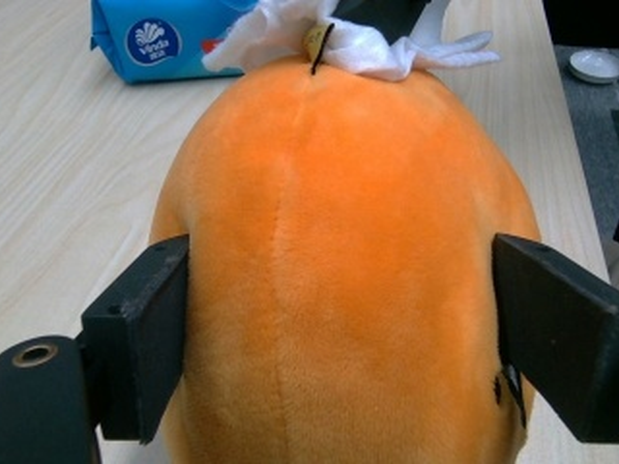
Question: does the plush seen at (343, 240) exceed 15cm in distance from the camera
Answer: Nope.

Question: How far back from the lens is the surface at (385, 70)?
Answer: 10.5cm.

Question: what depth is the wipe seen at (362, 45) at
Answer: 10.3cm.

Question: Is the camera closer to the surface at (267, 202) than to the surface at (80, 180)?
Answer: Yep.

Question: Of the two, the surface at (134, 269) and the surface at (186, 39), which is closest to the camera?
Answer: The surface at (134, 269).

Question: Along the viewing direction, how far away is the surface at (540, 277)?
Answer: 7.7cm.

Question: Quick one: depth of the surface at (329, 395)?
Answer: 6.9cm.

